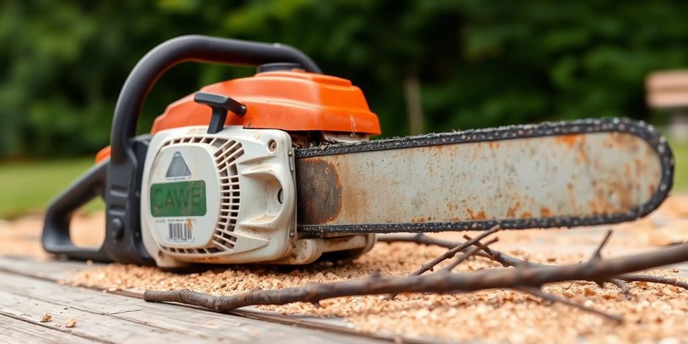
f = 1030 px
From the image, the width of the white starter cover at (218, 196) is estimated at 0.168m.
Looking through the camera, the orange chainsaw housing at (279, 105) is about 1.109m away.
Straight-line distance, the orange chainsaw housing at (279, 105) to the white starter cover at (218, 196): 0.119m.
